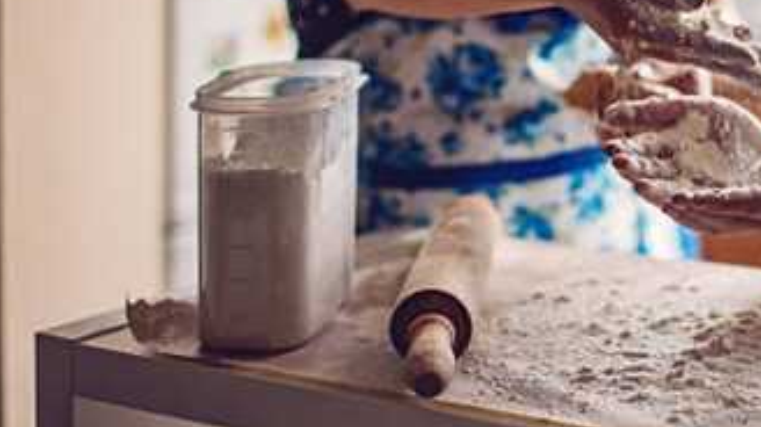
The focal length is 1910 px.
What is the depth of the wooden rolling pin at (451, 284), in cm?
123.2
